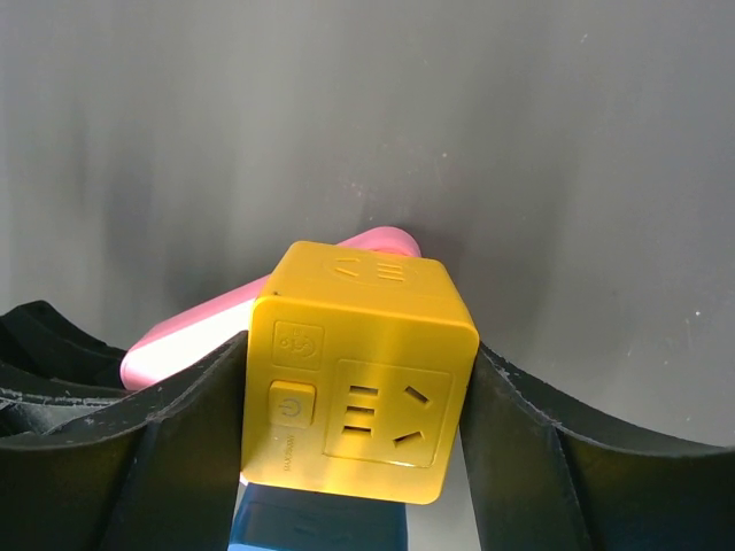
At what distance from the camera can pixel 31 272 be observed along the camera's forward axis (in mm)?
343

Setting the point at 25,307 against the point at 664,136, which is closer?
the point at 664,136

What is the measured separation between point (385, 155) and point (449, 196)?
0.034 metres

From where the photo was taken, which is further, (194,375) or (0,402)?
(0,402)

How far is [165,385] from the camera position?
0.096 m

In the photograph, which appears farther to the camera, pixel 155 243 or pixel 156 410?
pixel 155 243

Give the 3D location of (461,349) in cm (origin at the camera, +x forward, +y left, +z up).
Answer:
(11.3, -2.4, -1.8)

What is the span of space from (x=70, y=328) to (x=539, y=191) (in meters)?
0.232

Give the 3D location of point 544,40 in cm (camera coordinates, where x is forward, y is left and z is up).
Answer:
(16.0, -6.4, 8.6)

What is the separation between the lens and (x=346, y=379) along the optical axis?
0.380 feet

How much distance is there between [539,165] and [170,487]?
0.513 ft

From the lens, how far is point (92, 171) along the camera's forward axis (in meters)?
0.287

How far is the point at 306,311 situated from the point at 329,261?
0.107ft

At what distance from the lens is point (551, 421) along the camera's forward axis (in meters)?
0.078

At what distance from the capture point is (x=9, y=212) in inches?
13.40

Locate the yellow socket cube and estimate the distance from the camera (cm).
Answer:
(362, 367), 11.5 cm

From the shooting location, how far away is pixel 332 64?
0.199 m

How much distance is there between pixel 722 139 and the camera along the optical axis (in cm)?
14.3
